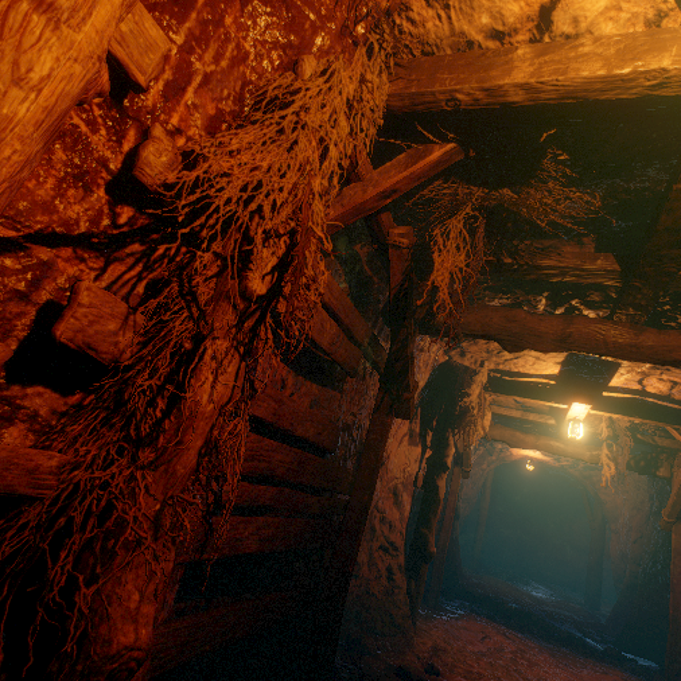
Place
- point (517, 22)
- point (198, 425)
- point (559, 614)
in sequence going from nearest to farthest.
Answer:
1. point (198, 425)
2. point (517, 22)
3. point (559, 614)

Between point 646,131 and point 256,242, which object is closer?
point 256,242

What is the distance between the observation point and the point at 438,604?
29.2 ft

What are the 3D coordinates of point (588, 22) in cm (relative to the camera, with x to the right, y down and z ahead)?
(135, -172, 226)

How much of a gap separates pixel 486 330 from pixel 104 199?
3584 mm

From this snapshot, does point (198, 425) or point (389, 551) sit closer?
point (198, 425)

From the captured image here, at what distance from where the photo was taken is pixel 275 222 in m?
1.95

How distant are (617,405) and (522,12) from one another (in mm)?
6547

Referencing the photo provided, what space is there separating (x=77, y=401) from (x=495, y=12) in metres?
2.93

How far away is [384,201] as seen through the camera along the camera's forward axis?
2976mm

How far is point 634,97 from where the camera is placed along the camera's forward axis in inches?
82.4

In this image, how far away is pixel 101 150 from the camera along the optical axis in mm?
1716

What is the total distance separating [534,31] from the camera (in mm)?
2386

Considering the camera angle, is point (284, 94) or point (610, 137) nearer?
point (284, 94)

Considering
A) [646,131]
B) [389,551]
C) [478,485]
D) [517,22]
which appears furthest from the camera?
[478,485]

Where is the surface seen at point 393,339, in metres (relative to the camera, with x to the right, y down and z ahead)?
(0.50, 0.00, 3.93)

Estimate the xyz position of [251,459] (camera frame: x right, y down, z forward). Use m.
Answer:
(-0.55, 0.74, 2.69)

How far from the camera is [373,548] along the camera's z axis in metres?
6.53

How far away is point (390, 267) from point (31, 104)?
2.80m

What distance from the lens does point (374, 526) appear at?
21.2ft

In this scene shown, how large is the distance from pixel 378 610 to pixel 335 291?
5.36m

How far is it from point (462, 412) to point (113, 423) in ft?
22.1

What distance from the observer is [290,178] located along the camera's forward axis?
203cm
